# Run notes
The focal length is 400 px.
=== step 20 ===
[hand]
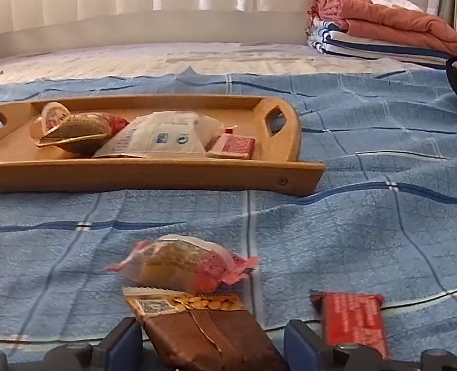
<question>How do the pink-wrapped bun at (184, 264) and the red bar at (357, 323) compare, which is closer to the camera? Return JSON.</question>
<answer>{"result": "red bar"}</answer>
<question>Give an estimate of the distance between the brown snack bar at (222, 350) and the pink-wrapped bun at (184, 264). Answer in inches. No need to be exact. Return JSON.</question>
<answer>{"result_in": 3}</answer>
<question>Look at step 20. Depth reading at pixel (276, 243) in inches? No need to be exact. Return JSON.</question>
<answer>{"result_in": 9}</answer>
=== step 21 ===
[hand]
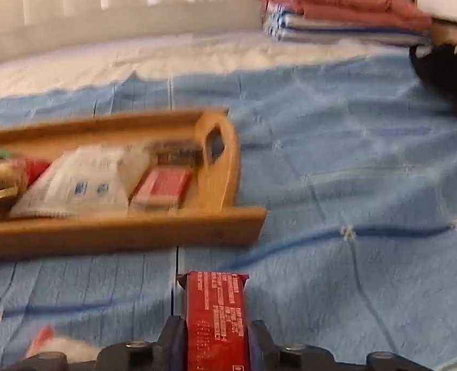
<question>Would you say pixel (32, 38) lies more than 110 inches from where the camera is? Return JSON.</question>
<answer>{"result": false}</answer>
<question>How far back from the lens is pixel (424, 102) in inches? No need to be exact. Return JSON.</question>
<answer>{"result_in": 21}</answer>
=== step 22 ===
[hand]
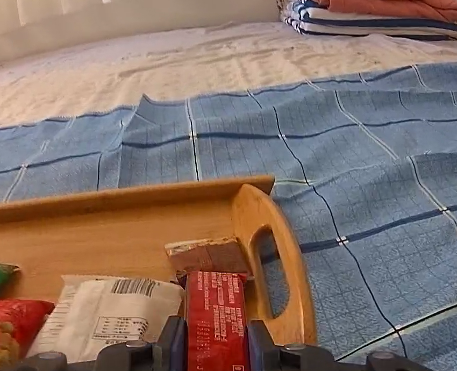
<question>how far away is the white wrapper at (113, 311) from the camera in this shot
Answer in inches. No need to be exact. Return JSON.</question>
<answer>{"result_in": 8}</answer>
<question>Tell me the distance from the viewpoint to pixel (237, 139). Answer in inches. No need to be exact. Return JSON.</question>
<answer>{"result_in": 19}</answer>
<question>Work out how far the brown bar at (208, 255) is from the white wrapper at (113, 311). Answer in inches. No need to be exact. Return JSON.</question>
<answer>{"result_in": 3}</answer>
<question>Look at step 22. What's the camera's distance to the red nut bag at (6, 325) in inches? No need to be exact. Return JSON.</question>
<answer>{"result_in": 8}</answer>
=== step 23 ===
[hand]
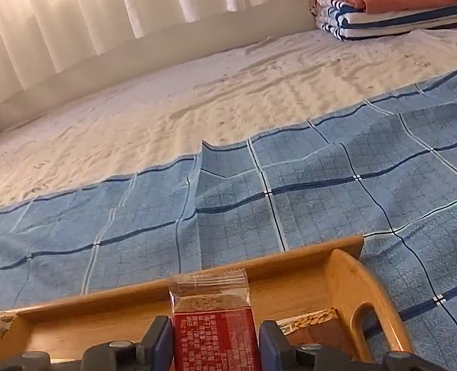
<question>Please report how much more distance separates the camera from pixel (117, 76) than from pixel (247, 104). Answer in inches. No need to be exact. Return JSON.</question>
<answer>{"result_in": 25}</answer>
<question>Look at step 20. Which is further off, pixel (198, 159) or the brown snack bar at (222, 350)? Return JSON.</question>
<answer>{"result": "pixel (198, 159)"}</answer>
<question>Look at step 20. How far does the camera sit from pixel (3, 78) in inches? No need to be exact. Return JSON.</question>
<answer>{"result_in": 40}</answer>
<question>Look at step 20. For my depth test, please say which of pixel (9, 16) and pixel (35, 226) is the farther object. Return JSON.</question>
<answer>{"result": "pixel (9, 16)"}</answer>
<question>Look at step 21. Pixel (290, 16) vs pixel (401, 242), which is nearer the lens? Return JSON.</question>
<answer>{"result": "pixel (401, 242)"}</answer>
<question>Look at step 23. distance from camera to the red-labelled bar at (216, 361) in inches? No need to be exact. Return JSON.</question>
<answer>{"result_in": 5}</answer>
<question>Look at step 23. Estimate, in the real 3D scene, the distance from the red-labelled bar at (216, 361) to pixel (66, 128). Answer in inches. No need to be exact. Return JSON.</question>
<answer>{"result_in": 46}</answer>
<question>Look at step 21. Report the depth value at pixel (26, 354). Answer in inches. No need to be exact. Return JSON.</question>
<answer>{"result_in": 7}</answer>
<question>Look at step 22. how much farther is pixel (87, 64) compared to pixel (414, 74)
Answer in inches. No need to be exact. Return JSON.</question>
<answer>{"result_in": 16}</answer>
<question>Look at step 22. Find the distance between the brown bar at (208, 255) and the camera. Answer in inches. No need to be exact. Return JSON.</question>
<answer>{"result_in": 11}</answer>
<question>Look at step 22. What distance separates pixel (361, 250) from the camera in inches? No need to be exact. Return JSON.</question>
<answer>{"result_in": 12}</answer>
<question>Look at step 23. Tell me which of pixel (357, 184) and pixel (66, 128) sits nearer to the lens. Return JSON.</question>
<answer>{"result": "pixel (357, 184)"}</answer>
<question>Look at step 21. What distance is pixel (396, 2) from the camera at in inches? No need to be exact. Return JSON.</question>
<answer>{"result_in": 48}</answer>
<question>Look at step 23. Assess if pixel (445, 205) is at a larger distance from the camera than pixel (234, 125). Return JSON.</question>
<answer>{"result": false}</answer>
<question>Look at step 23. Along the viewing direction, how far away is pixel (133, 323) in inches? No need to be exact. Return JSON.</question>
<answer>{"result_in": 13}</answer>
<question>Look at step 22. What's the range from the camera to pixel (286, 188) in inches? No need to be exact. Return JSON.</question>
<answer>{"result_in": 15}</answer>
